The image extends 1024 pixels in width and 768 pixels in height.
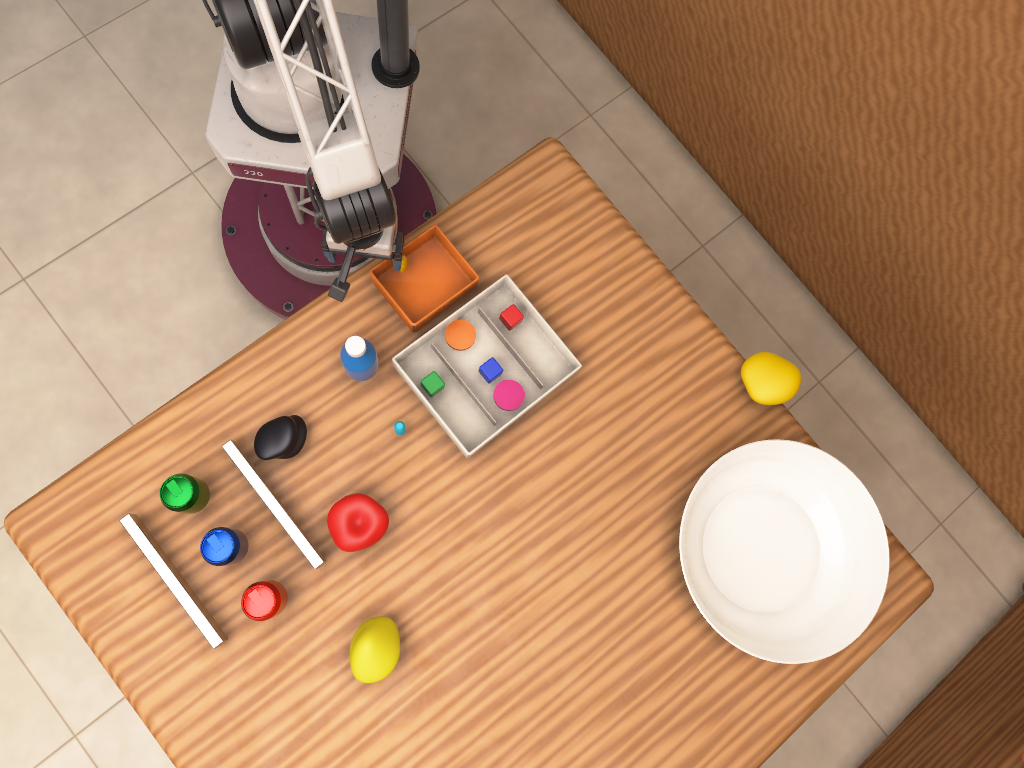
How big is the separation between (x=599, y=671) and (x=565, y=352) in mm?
513

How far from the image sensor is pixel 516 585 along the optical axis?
1.26m

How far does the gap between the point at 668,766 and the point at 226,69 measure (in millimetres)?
1414

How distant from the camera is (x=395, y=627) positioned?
1199mm

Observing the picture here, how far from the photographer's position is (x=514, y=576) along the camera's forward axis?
1.26 metres

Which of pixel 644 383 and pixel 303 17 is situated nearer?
pixel 303 17

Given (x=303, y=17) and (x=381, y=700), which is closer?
(x=303, y=17)

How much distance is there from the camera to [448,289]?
1347mm

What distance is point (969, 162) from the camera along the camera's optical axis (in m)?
1.57

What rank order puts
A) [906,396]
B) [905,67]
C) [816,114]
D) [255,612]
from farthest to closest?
[906,396] → [816,114] → [905,67] → [255,612]

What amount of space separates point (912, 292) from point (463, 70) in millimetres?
1350

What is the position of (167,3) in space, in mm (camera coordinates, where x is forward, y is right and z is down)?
(2216, -964, -1065)

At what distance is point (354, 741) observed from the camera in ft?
3.90

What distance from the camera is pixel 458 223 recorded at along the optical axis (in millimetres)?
1378

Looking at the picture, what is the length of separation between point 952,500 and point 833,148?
103.9cm

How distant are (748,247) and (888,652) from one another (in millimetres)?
1150

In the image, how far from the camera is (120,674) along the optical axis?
117.1 centimetres

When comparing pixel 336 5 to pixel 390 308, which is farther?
pixel 336 5

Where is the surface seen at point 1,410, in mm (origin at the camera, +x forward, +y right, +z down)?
(1941, -1251, 65)

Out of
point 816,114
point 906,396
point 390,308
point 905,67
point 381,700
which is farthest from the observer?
point 906,396

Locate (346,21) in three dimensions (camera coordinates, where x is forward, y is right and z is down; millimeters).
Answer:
(1495, -312, -684)

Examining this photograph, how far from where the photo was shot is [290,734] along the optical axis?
3.870 ft

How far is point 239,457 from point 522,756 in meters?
0.63
